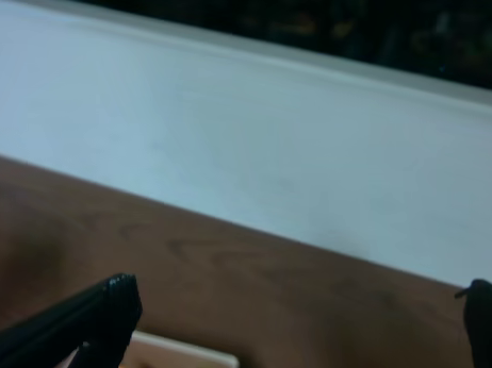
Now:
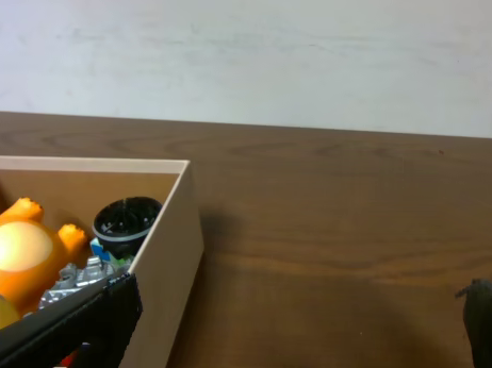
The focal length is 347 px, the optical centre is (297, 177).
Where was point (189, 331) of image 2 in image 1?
out of view
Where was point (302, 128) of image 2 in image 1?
[328, 251]
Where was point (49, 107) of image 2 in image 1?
[124, 188]
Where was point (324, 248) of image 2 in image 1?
out of view
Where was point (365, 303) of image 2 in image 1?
out of view
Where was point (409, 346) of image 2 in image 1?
out of view
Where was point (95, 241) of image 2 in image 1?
out of view
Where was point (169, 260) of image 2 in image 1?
out of view
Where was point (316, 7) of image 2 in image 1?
[357, 178]
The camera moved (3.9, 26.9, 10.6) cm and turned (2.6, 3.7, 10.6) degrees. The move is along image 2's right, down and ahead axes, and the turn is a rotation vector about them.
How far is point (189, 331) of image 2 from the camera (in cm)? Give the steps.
In image 1: out of view, so can't triangulate
Depth ≈ 27.6 cm
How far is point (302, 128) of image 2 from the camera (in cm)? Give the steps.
In image 1: (328, 251)
Lens distortion: small
Corrected for the turn = (328, 251) rotated by (-2.6, -3.7, -10.6) degrees = (320, 262)
Parallax in y = 262 - 128 = 134 px
Pixels from centre = 262 - 177 = 85 px
Depth = (focal length · move down - pixels from centre · move ahead) / parallax = (347 · 26.9 - 85 · 10.6) / 134 = (9334.3 - 901) / 134 = 8433.3 / 134 = 62.9 cm
